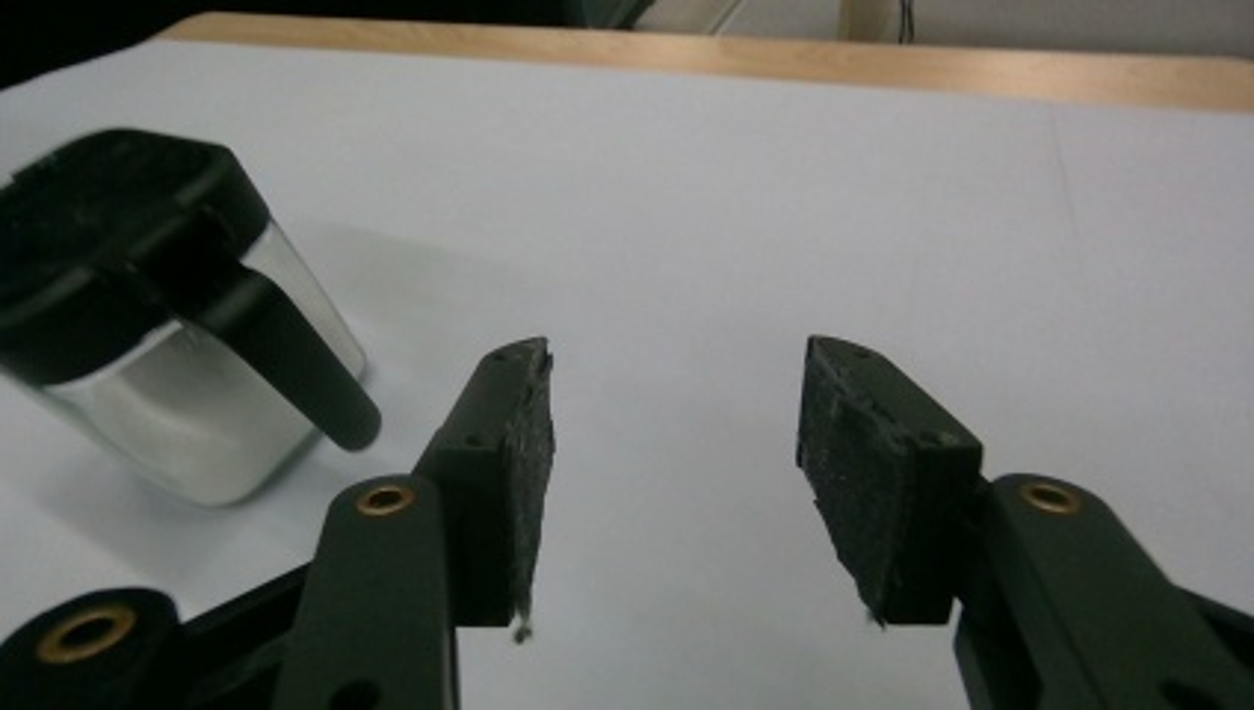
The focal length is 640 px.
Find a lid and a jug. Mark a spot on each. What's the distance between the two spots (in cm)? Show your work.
Lid: pixel (122, 184), depth ≈ 16.5 cm
Jug: pixel (175, 338), depth ≈ 16.3 cm
Gap in the image plane ≈ 4.3 cm
Depth gap = 16.5 − 16.3 = 0.2 cm
Total distance = √(gap in the image plane² + depth gap²) = √(4.3² + 0.2²) = 4.3 cm
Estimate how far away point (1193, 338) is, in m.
0.189
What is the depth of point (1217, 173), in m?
0.233
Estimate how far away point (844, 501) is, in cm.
8.6
